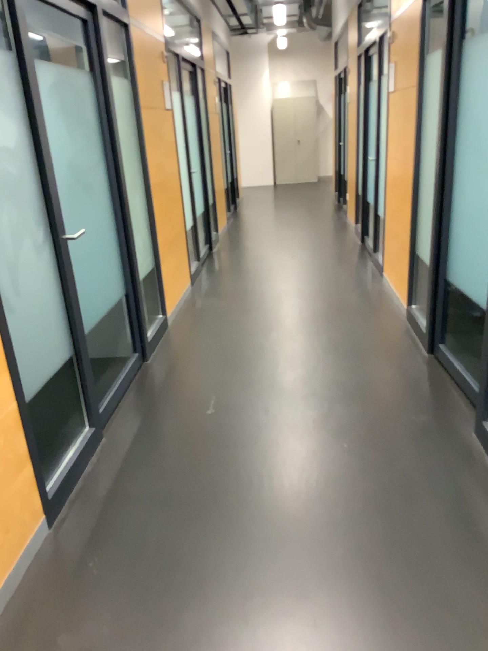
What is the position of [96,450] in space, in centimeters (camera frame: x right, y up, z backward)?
(-70, -63, -256)

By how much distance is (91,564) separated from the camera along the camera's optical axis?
6.20 feet

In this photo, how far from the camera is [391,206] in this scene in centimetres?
415

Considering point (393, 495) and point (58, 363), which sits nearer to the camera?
point (393, 495)

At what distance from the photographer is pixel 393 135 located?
3.93 metres

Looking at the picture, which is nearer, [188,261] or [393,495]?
[393,495]

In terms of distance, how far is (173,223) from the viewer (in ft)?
14.2

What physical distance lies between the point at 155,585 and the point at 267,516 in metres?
0.50

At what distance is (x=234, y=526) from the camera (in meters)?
2.03

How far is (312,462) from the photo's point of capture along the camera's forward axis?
2377mm

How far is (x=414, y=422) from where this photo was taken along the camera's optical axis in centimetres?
264

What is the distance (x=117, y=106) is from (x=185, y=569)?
2869mm

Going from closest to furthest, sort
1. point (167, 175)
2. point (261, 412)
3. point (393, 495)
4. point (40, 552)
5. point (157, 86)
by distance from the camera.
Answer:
point (40, 552) < point (393, 495) < point (261, 412) < point (157, 86) < point (167, 175)

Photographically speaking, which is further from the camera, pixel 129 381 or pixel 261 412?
pixel 129 381

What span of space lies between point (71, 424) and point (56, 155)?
1.38 metres

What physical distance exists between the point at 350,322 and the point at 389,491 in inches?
74.6

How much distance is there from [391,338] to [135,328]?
1.72m

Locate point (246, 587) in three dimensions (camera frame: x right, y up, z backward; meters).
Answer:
(0.01, -0.89, -1.76)

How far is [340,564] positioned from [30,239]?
164cm

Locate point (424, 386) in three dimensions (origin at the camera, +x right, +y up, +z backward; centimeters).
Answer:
(102, -38, -299)

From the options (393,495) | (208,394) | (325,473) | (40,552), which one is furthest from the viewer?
(208,394)

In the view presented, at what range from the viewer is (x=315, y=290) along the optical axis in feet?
15.5

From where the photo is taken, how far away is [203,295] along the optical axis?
4809mm
